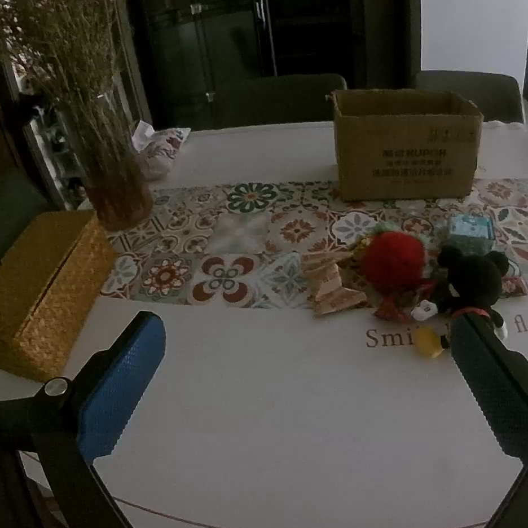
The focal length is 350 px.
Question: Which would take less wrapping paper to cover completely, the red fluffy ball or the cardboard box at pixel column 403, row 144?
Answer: The red fluffy ball

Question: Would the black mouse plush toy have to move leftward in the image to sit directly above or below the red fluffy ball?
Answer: Yes

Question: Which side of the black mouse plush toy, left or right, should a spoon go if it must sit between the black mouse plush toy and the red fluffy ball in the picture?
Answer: Left

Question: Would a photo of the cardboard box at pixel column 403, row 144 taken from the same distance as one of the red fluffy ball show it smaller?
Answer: No

